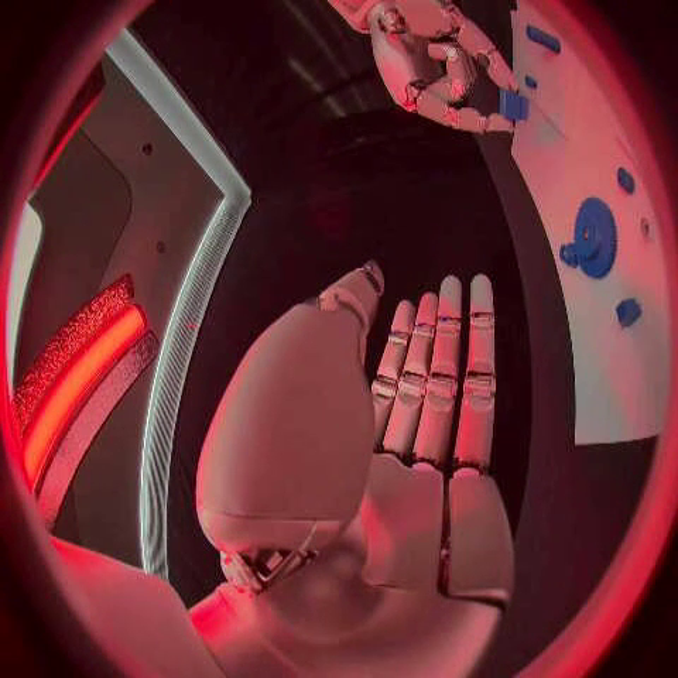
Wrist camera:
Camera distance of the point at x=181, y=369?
around 99.7 cm
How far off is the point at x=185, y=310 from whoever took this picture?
around 106.8 cm
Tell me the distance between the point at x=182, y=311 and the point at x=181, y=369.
around 32.2 cm
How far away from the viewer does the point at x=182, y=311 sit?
around 105.3 cm
